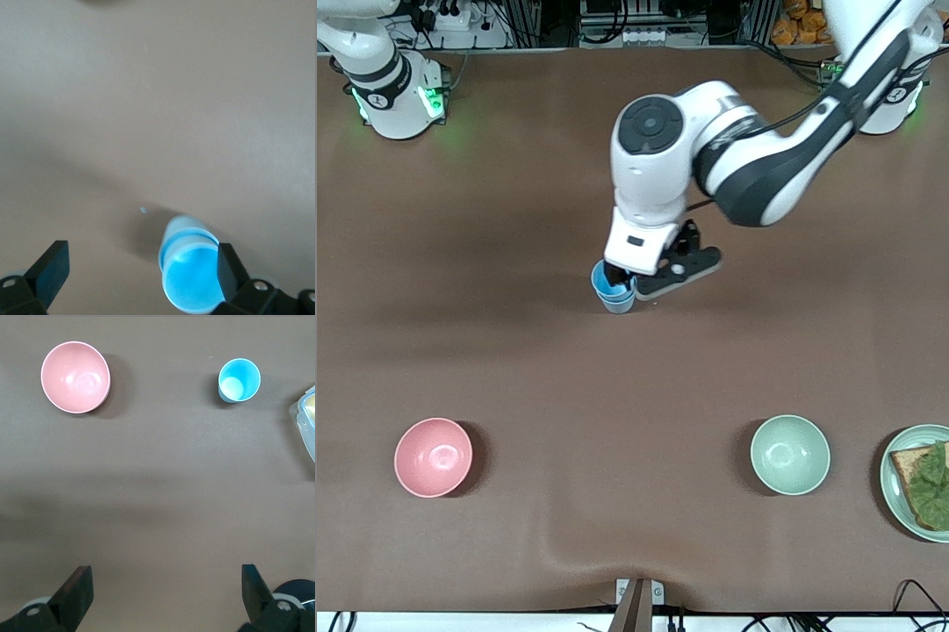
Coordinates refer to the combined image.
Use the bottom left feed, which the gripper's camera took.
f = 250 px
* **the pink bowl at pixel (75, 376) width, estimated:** 135 mm
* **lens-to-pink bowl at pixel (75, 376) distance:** 521 mm
